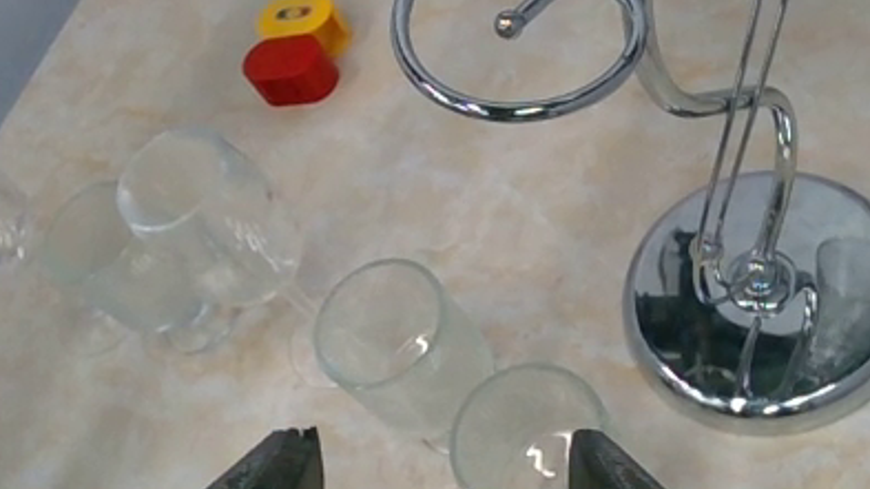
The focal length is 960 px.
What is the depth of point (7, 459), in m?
0.644
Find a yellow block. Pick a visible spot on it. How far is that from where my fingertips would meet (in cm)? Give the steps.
Where the fingertips would meet: pixel (437, 448), depth: about 14.9 cm
Yellow block: pixel (302, 16), depth: about 69.0 cm
Ahead = object depth - fingertip depth = 69.0 - 14.9 = 54.1 cm
Right of the fingertips: about -11.2 cm
Down from the fingertips: about -23.7 cm
Distance = sqrt(ahead^2 + right^2 + down^2) = sqrt(54.1^2 + (-11.2)^2 + (-23.7)^2) = 60.1 cm
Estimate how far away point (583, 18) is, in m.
0.638
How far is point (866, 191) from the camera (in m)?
0.513
